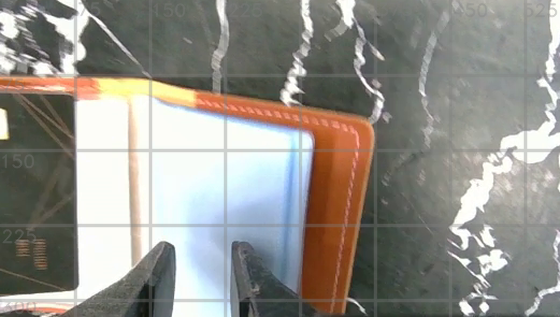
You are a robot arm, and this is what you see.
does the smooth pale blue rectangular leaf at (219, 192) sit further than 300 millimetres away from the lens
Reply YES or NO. NO
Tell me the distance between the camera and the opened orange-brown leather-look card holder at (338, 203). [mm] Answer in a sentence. The distance from the camera to the opened orange-brown leather-look card holder at (338, 203) comes out to 160 millimetres.
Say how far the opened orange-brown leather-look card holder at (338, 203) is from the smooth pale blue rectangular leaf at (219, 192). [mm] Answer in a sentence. A string stretched from the opened orange-brown leather-look card holder at (338, 203) to the smooth pale blue rectangular leaf at (219, 192) would measure 40 millimetres.
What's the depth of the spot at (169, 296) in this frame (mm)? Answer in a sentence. The picture puts the spot at (169, 296) at a depth of 138 millimetres.
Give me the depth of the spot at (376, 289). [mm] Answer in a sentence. Looking through the camera, the spot at (376, 289) is about 171 millimetres away.
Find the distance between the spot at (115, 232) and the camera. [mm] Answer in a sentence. The depth of the spot at (115, 232) is 177 millimetres.
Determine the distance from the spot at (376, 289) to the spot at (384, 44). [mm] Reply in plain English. Straight-line distance, the spot at (376, 289) to the spot at (384, 44): 85 millimetres.
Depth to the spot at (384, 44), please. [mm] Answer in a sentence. Measured from the camera, the spot at (384, 44) is 147 millimetres away.
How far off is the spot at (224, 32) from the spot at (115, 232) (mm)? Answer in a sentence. The 3D distance between the spot at (115, 232) and the spot at (224, 32) comes to 87 millimetres.
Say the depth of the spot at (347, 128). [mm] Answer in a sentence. The camera sees the spot at (347, 128) at a depth of 154 millimetres.
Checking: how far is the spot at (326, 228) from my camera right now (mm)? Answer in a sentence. The camera sees the spot at (326, 228) at a depth of 163 millimetres.
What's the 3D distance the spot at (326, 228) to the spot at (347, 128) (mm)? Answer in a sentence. From the spot at (326, 228) to the spot at (347, 128) it is 35 millimetres.
